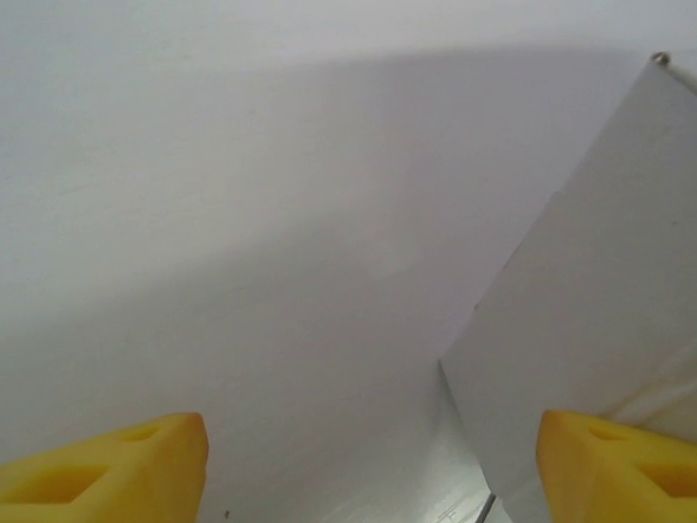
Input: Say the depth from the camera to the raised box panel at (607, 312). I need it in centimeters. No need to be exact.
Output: It's about 8cm away.
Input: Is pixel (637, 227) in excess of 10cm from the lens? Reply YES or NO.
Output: NO
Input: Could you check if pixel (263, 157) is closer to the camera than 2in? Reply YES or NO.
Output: NO
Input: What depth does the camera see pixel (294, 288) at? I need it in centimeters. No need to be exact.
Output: Roughly 13cm from the viewpoint.
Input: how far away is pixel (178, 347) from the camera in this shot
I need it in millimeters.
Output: Maybe 114mm.
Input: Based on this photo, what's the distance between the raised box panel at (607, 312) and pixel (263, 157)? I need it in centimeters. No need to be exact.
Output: Just about 10cm.
